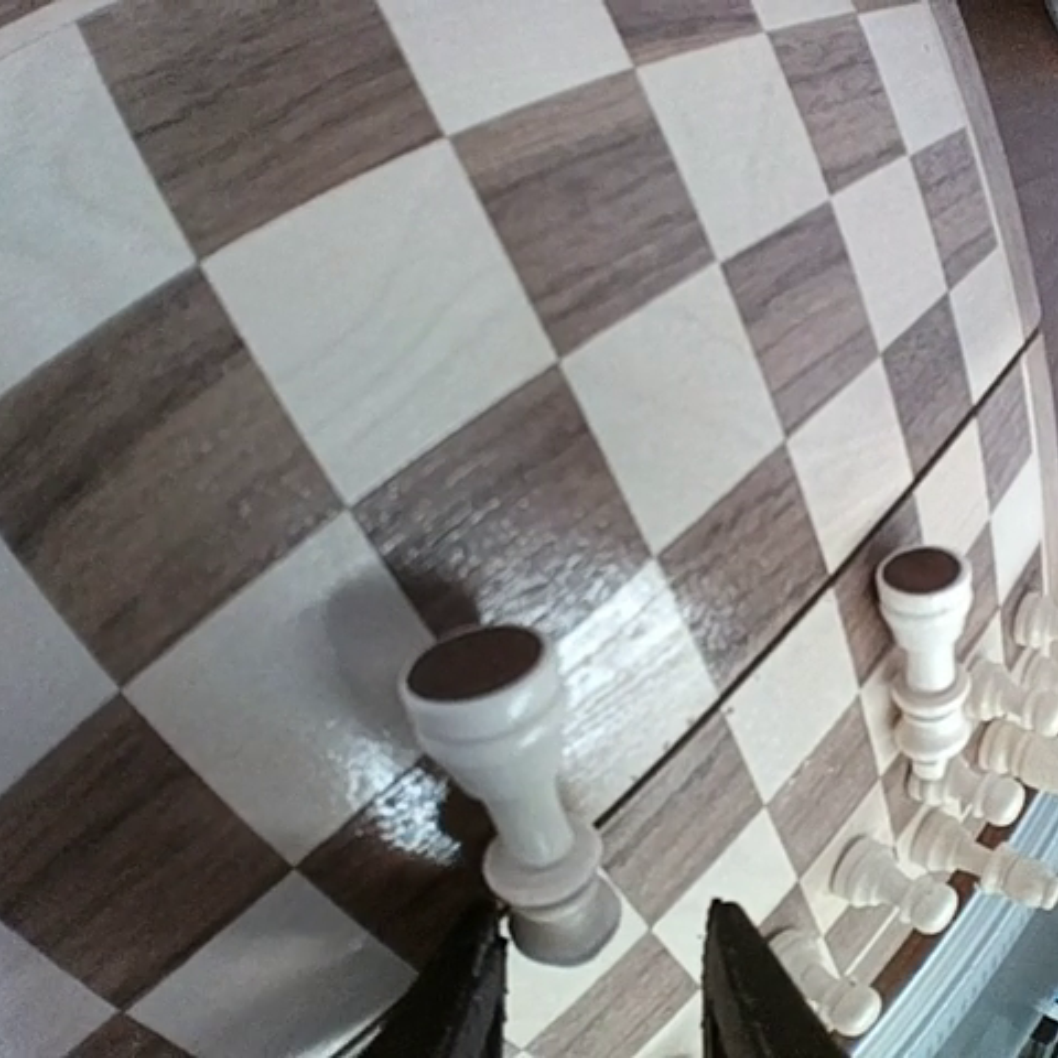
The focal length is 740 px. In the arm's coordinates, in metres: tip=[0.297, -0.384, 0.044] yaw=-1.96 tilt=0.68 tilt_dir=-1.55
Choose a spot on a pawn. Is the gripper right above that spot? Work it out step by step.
Pawn: at (1041, 627)
Where the gripper would land: (606, 935)
Gap right in the picture ≈ 0.153 m
Gap up in the picture ≈ 0.016 m
Picture right, in the arm's axes = (cos(yaw), sin(yaw)) = (cos(-1.96), sin(-1.96)) = (-0.379, -0.925)
Picture up, in the arm's axes = (-sin(yaw), cos(yaw)) = (0.925, -0.379)
Move = gap right * picture right + gap up * picture up = 0.153 * (-0.379, -0.925) + 0.016 * (0.925, -0.379) = (-0.043, -0.148) m
New position = tip + move = (0.297, -0.384) + (-0.043, -0.148) = (0.254, -0.532) m
Length of the move = sqrt((-0.043)^2 + (-0.148)^2) = 0.154 m
Lined up (within 0.02 m)? 0.154 >= 0.02, so no
